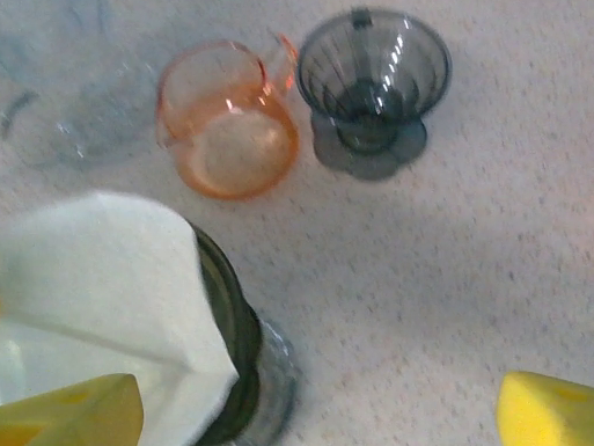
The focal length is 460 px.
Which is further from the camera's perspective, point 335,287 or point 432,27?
point 432,27

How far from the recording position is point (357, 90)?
0.36 m

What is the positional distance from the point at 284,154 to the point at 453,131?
0.467ft

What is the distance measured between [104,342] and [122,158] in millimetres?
250

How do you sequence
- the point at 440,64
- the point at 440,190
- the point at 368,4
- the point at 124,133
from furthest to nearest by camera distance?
the point at 368,4
the point at 124,133
the point at 440,190
the point at 440,64

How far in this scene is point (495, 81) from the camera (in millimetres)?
390

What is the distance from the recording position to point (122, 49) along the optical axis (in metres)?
0.45

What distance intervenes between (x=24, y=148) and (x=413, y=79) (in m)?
0.34

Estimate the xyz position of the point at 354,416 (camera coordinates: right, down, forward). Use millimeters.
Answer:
(38, 127, 295)

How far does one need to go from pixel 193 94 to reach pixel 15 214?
18.1 centimetres

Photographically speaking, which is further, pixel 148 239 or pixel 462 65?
pixel 462 65

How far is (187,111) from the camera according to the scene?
15.29 inches

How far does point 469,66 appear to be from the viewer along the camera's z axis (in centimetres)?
39.9

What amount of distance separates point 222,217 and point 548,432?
1.020ft

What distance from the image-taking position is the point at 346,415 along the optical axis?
295 mm

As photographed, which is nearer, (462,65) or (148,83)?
(462,65)

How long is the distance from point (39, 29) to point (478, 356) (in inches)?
20.28

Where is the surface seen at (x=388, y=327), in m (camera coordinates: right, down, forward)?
(0.064, 0.073, 0.316)

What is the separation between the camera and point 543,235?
33.0 cm

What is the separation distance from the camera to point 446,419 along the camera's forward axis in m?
0.29

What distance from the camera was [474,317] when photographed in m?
0.31

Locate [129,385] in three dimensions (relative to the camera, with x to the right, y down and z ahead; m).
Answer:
(-0.033, 0.032, 0.090)

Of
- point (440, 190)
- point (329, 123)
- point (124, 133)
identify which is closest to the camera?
point (440, 190)
